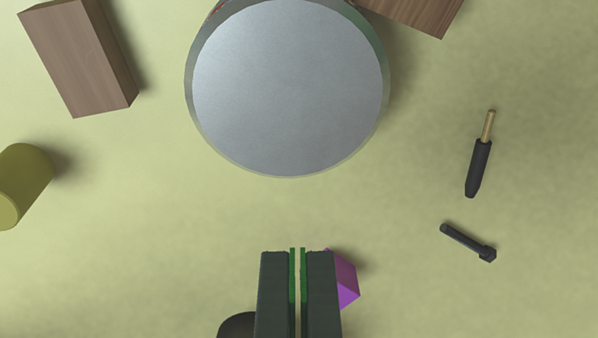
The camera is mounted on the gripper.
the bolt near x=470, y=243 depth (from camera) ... 0.263 meters
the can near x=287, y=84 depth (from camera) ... 0.174 meters
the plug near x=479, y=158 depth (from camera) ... 0.229 meters
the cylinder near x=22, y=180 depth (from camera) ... 0.205 meters
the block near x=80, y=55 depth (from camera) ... 0.183 meters
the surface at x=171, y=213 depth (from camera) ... 0.252 meters
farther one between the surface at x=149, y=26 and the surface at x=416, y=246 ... the surface at x=416, y=246
